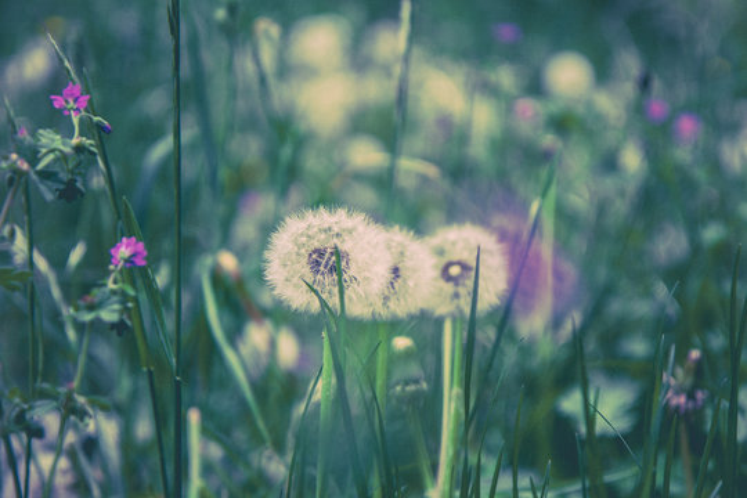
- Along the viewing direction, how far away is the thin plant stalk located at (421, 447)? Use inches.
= 14.5
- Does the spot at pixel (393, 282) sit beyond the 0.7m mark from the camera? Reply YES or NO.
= NO
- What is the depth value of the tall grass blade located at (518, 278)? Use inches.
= 14.9
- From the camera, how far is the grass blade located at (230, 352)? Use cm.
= 43.7
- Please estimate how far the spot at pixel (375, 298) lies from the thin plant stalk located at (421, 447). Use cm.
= 6.3
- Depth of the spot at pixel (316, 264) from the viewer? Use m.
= 0.350
